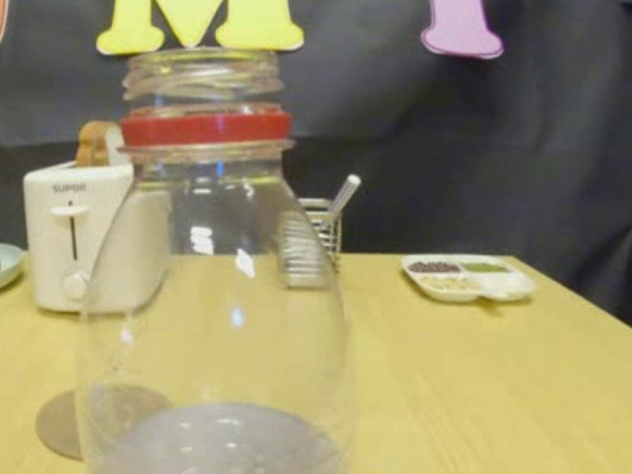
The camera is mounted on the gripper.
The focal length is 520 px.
How far is the open bottle at (215, 396) from me, looking through this camera?
In this image, the depth of the open bottle at (215, 396) is roughly 0.087 metres.

Check whether the distance from the camera to the table at (583, 411) is below 0.4 metres.
Yes.

How far does the camera sit from the point at (57, 233)?
Seen from the camera, the point at (57, 233) lies at a depth of 0.438 metres.

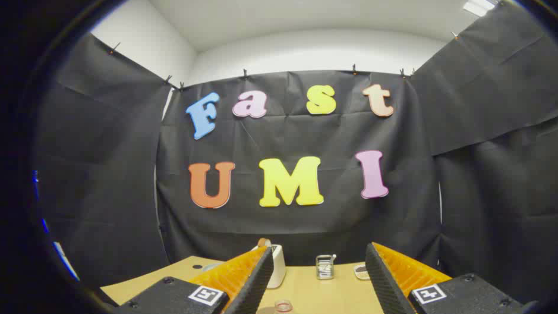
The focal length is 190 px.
How far is the small round coaster at (361, 272) from me, looking through this camera?
In this image, the depth of the small round coaster at (361, 272) is roughly 0.583 metres.

Check whether the distance from the camera to the point at (377, 264) is below 0.24 metres.
Yes.

How far does the camera sit from the point at (235, 223)?
Seen from the camera, the point at (235, 223) lies at a depth of 1.025 metres.

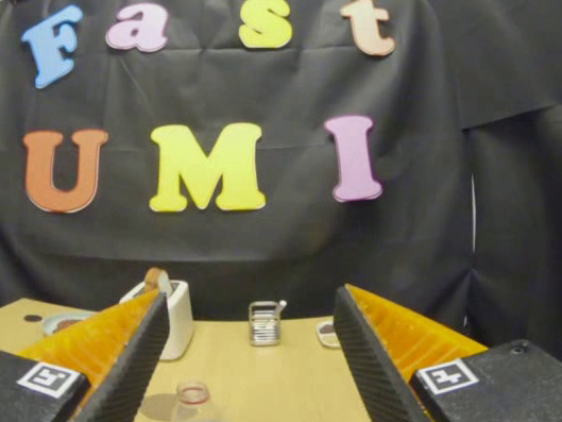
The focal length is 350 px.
How far is the point at (216, 155) from me, looking through this camera?
In this image, the depth of the point at (216, 155) is roughly 0.996 metres.

Check whether the distance from the camera to the point at (286, 36) is below 2 metres.
Yes.

How far does the camera sit from the pale wooden desk at (291, 412)?
Seen from the camera, the pale wooden desk at (291, 412) lies at a depth of 0.466 metres.

